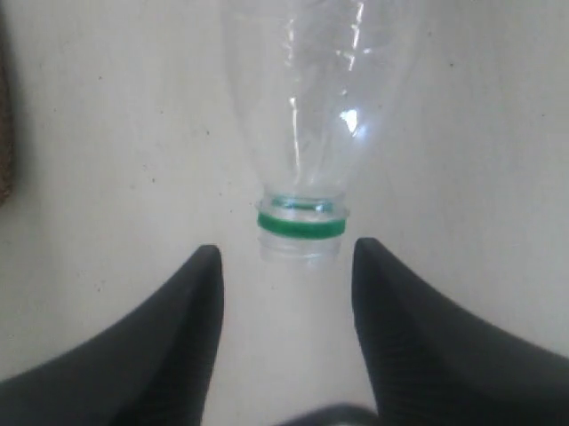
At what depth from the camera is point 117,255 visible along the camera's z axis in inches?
9.57

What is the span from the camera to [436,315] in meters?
0.083

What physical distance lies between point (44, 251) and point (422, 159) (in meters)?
0.229

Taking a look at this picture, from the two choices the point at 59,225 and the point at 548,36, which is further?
the point at 59,225

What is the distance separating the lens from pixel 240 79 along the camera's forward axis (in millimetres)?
196

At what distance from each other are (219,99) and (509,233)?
133 mm

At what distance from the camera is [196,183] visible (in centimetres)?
21.4

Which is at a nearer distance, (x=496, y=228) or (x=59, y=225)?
(x=496, y=228)

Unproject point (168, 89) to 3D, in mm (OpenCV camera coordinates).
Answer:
(-56, -51, 215)

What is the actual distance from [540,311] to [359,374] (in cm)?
7.6

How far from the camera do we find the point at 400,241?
174 mm

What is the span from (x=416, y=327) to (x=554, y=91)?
0.109m

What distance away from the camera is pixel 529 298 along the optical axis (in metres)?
0.157

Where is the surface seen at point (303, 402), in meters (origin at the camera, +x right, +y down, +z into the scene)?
(0.010, 0.096, 0.203)

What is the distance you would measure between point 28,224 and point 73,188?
0.160ft

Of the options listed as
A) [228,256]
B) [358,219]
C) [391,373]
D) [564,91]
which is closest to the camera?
[391,373]

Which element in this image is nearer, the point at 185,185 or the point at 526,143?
the point at 526,143

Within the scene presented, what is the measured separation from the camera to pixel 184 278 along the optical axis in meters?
0.103

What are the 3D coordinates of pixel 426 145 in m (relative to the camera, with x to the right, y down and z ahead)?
(0.054, -0.018, 0.166)

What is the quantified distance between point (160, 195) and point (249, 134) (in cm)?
6.2

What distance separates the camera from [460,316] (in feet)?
0.272

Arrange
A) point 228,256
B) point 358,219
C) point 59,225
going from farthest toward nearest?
1. point 59,225
2. point 228,256
3. point 358,219

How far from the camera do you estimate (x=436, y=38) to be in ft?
0.525
